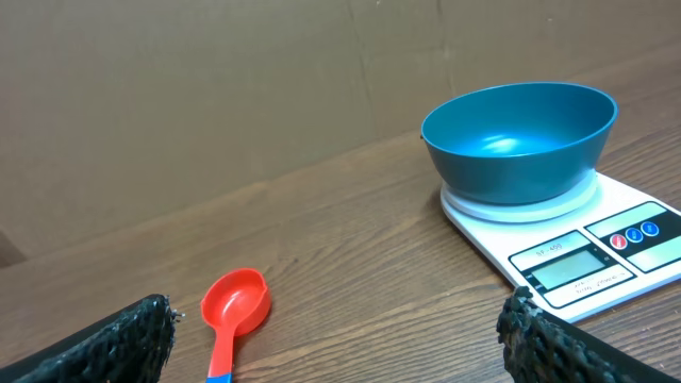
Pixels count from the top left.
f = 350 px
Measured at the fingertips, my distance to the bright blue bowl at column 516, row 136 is 381 mm.
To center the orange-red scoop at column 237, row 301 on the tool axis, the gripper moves 104 mm left and 178 mm down.
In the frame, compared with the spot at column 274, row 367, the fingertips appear higher.
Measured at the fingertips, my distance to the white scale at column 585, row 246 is 269 mm.
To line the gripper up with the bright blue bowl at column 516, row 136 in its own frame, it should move 204 mm right and 46 mm down.
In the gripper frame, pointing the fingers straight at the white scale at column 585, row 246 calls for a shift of 198 mm right and 89 mm down.
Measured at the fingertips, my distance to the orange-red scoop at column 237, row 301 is 281 mm.
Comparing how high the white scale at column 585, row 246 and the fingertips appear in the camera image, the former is higher.
